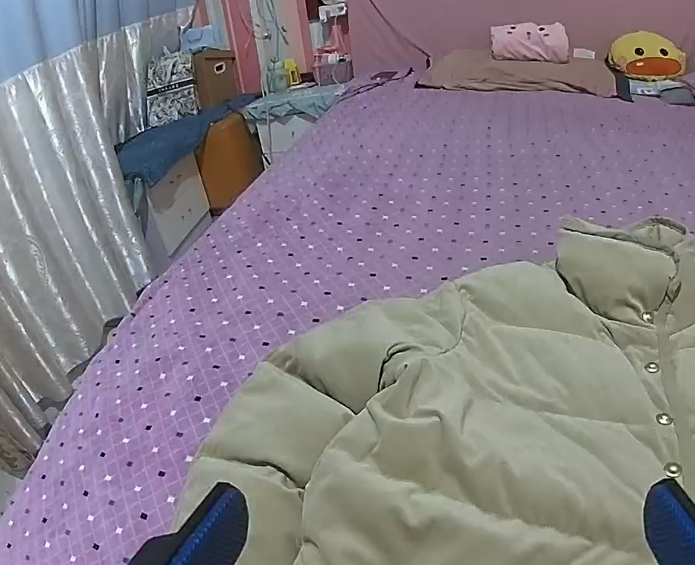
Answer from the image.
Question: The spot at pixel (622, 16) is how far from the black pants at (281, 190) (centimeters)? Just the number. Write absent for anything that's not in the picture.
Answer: absent

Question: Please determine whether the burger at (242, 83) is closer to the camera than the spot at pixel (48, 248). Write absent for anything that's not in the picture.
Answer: absent

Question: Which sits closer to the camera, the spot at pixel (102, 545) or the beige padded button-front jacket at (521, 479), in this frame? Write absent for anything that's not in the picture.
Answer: beige padded button-front jacket at (521, 479)

